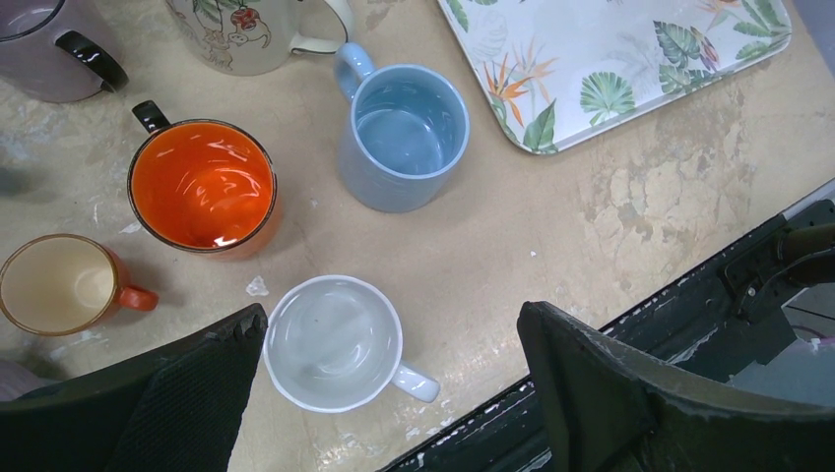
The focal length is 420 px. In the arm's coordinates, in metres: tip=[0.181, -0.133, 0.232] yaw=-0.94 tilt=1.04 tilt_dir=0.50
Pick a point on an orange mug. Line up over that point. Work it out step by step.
Orange mug: pixel (65, 277)
Where the gripper would land: (352, 318)
Offset right in the image ≈ -0.202 m
Offset up in the image ≈ 0.025 m
Image right, in the arm's axes = (cos(yaw), sin(yaw)) = (cos(-0.94), sin(-0.94)) = (0.590, -0.808)
Image up, in the arm's axes = (-sin(yaw), cos(yaw)) = (0.808, 0.590)
Move = offset right × image right + offset up × image up = -0.202 × (0.590, -0.808) + 0.025 × (0.808, 0.590) = (-0.099, 0.178) m
Goal = tip + move = (0.181, -0.133) + (-0.099, 0.178) = (0.082, 0.045) m
Length of the move = √((-0.099)² + 0.178²) = 0.204 m
Lined up before the move (within 0.02 m)? 0.204 ≥ 0.02, so no
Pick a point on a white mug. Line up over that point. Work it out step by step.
White mug: pixel (335, 333)
Where the gripper would land: (352, 318)
Offset right in the image ≈ -0.014 m
Offset up in the image ≈ -0.012 m
Image right, in the arm's axes = (cos(yaw), sin(yaw)) = (cos(-0.94), sin(-0.94)) = (0.590, -0.808)
Image up, in the arm's axes = (-sin(yaw), cos(yaw)) = (0.808, 0.590)
Move = offset right × image right + offset up × image up = -0.014 × (0.590, -0.808) + (-0.012) × (0.808, 0.590) = (-0.018, 0.004) m
Goal = tip + move = (0.181, -0.133) + (-0.018, 0.004) = (0.163, -0.129) m
Length of the move = √((-0.018)² + 0.004²) = 0.018 m
Lined up before the move (within 0.02 m)? 0.018 < 0.02, so yes
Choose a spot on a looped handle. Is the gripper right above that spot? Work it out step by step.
Looped handle: pixel (354, 68)
Where the gripper would land: (352, 318)
Offset right in the image ≈ -0.012 m
Offset up in the image ≈ 0.186 m
Image right, in the arm's axes = (cos(yaw), sin(yaw)) = (cos(-0.94), sin(-0.94)) = (0.590, -0.808)
Image up, in the arm's axes = (-sin(yaw), cos(yaw)) = (0.808, 0.590)
Move = offset right × image right + offset up × image up = -0.012 × (0.590, -0.808) + 0.186 × (0.808, 0.590) = (0.143, 0.119) m
Goal = tip + move = (0.181, -0.133) + (0.143, 0.119) = (0.324, -0.014) m
Length of the move = √(0.143² + 0.119²) = 0.186 m
Lined up (within 0.02 m)? 0.186 ≥ 0.02, so no
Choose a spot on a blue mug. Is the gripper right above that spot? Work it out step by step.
Blue mug: pixel (407, 127)
Where the gripper would land: (352, 318)
Offset right in the image ≈ 0.042 m
Offset up in the image ≈ 0.175 m
Image right, in the arm's axes = (cos(yaw), sin(yaw)) = (cos(-0.94), sin(-0.94)) = (0.590, -0.808)
Image up, in the arm's axes = (-sin(yaw), cos(yaw)) = (0.808, 0.590)
Move = offset right × image right + offset up × image up = 0.042 × (0.590, -0.808) + 0.175 × (0.808, 0.590) = (0.166, 0.069) m
Goal = tip + move = (0.181, -0.133) + (0.166, 0.069) = (0.347, -0.064) m
Length of the move = √(0.166² + 0.069²) = 0.180 m
Lined up (within 0.02 m)? 0.180 ≥ 0.02, so no
